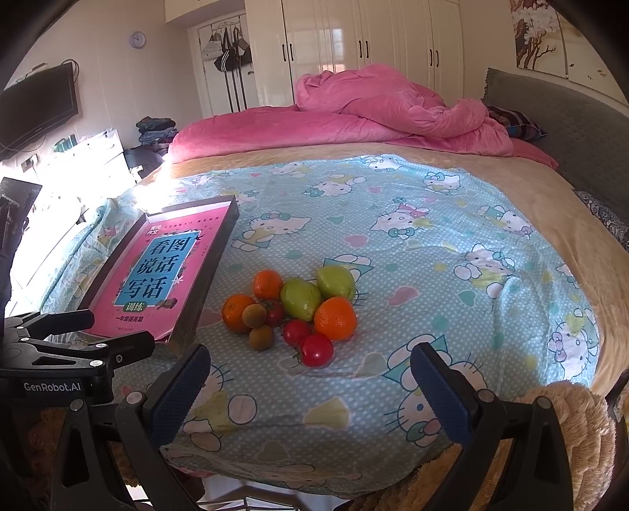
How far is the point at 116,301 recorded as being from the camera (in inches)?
11.12

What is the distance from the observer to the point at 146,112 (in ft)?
5.172

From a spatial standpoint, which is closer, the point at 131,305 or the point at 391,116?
the point at 131,305

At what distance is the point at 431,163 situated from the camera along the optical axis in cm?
57.5

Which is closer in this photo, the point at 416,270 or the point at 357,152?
the point at 416,270

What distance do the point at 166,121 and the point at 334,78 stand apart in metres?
1.815

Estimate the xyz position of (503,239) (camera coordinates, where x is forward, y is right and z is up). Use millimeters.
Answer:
(315, 329, 61)

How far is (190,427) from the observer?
180mm

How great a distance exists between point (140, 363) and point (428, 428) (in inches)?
12.30

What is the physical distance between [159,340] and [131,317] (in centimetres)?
8.6

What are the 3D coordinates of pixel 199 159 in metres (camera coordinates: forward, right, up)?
(0.769, -0.425, 0.437)

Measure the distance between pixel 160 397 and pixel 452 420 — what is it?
10.1 cm

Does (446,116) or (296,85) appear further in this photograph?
(296,85)

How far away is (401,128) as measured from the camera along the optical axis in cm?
61.6

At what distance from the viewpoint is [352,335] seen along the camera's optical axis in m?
0.234

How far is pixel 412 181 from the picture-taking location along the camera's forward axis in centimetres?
47.9

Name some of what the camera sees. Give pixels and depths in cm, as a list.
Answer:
- crumpled pink quilt [374, 114]: 65.5 cm

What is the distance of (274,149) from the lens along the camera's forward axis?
72.8 cm
